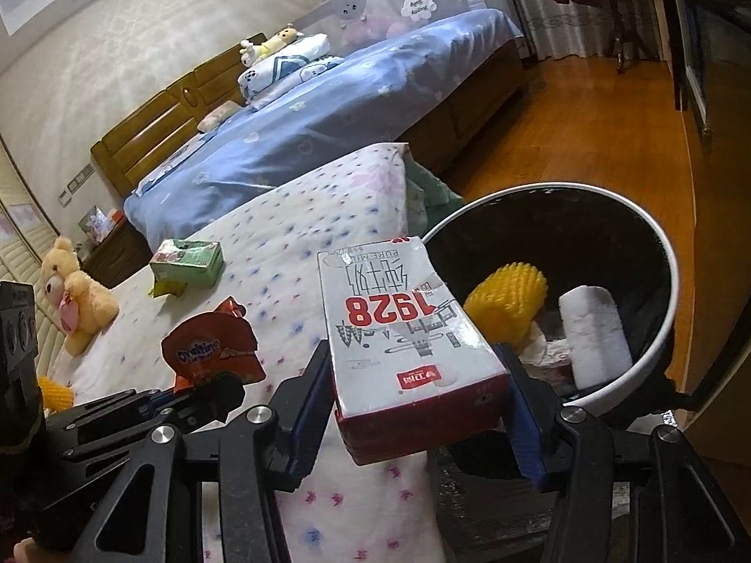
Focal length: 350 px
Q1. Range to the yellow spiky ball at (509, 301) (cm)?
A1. The range from the camera to the yellow spiky ball at (509, 301) is 25 centimetres.

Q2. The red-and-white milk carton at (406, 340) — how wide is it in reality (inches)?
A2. For the red-and-white milk carton at (406, 340), the width is 2 inches.

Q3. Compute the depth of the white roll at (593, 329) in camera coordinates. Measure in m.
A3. In camera coordinates, the white roll at (593, 329) has a depth of 0.23 metres.

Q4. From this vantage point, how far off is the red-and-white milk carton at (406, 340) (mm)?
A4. In camera coordinates, the red-and-white milk carton at (406, 340) has a depth of 103 millimetres.

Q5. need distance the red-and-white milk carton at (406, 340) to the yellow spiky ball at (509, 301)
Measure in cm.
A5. The Euclidean distance from the red-and-white milk carton at (406, 340) to the yellow spiky ball at (509, 301) measures 16 centimetres.

